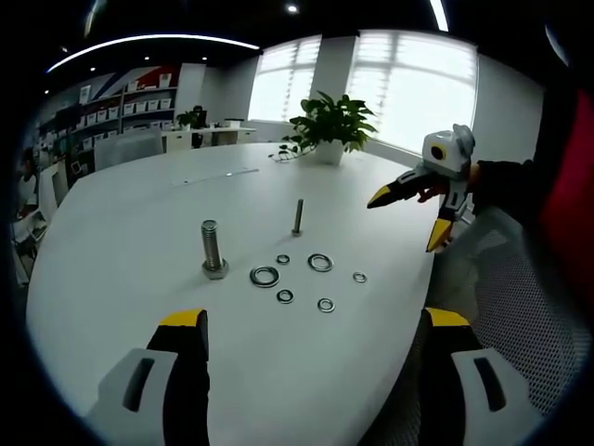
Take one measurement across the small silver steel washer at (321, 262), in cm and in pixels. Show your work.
True size ~ 3.6 cm
Endpoints: (307, 262), (332, 262)
Apparent size = 332 - 307 = 25 px
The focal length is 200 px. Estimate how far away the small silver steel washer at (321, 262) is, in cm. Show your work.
Distance from the camera = focal length * true size / apparent size = 200 * 3.6 / 25 = 28.8 cm
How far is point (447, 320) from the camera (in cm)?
7.4
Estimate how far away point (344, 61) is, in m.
2.127
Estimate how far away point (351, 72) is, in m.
2.148
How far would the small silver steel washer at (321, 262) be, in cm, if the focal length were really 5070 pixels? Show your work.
Distance from the camera = focal length * true size / apparent size = 5070 * 3.6 / 25 = 730.1 cm
